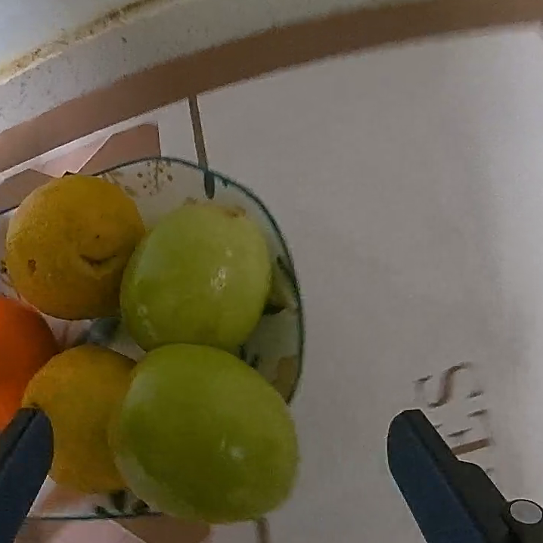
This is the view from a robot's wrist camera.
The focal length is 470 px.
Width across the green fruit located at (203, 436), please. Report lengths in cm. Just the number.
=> 5.3
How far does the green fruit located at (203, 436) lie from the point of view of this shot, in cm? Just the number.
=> 11.8
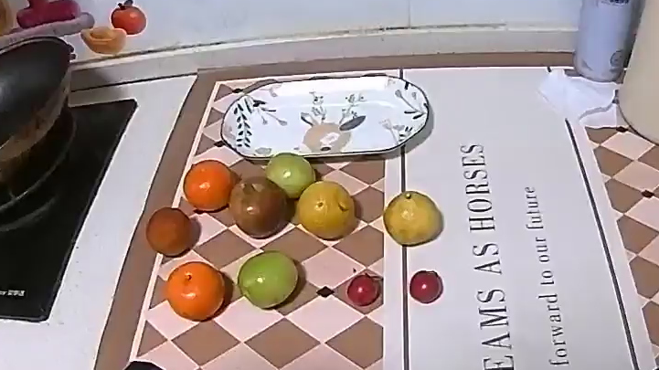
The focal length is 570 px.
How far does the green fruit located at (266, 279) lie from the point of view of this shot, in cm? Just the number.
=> 54.7
